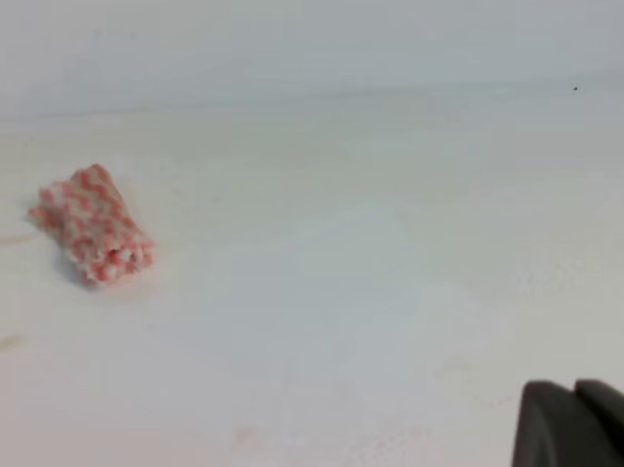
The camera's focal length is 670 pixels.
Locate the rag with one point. column 92, row 239
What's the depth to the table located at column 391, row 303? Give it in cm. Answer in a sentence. It's roughly 40.6 centimeters from the lens.
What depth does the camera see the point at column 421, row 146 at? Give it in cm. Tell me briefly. Maybe 56.0 centimeters.
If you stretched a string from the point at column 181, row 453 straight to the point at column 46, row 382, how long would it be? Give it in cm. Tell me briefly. About 8.9 centimeters apart.
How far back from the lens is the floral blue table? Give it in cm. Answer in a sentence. The camera can't see the floral blue table from here.
